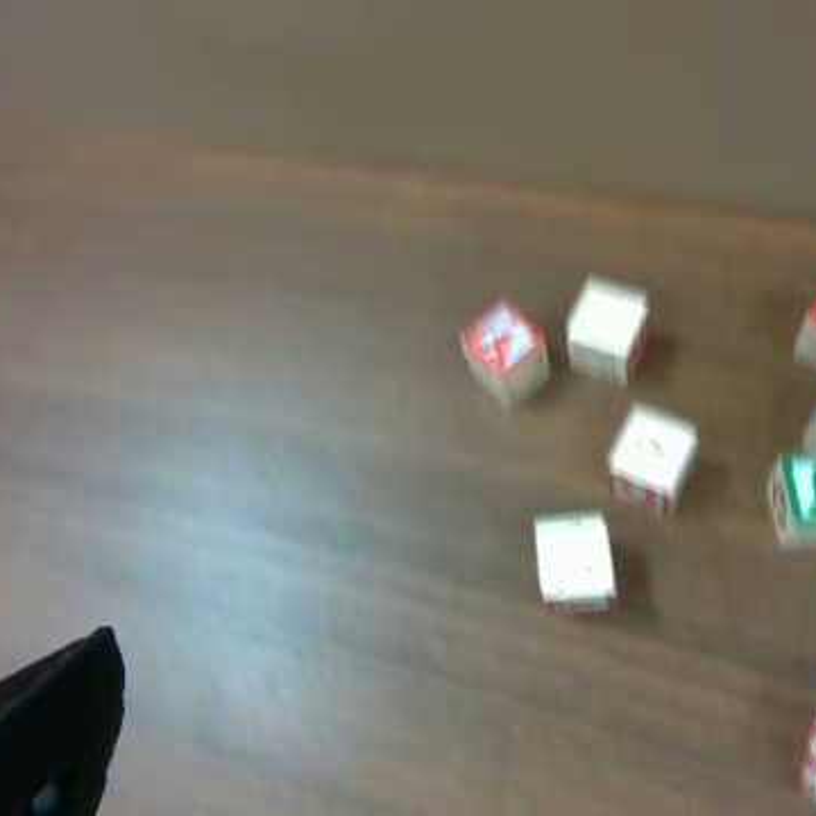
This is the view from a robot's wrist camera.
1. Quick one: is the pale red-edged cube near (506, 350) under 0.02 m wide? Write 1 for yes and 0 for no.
0
